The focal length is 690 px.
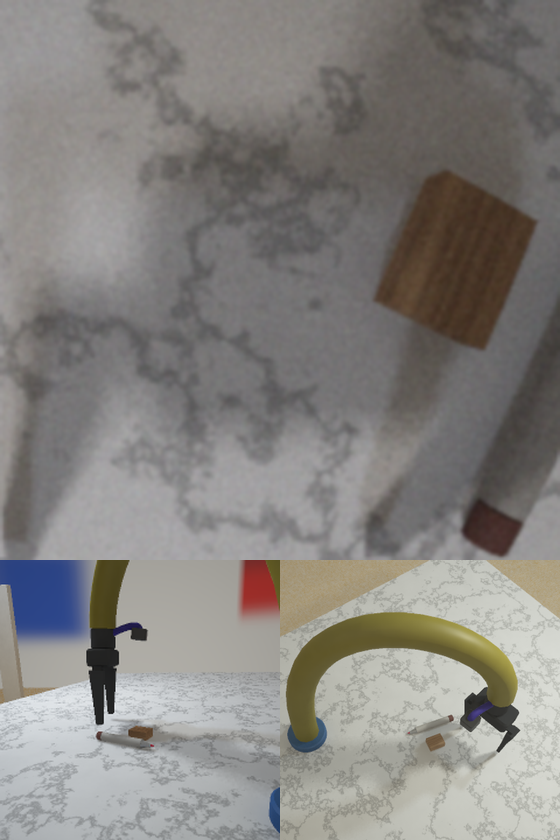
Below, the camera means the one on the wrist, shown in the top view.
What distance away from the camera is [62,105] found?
0.177 meters

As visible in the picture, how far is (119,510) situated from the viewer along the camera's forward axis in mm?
179

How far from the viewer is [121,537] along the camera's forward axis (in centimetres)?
17.9

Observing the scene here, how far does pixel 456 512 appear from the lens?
0.192 m

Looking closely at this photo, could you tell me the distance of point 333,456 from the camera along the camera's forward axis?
0.613 feet

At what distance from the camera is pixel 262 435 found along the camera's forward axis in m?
0.184

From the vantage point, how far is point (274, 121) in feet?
0.606

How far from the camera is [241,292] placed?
18.4cm

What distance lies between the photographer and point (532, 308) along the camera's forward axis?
19.5 cm
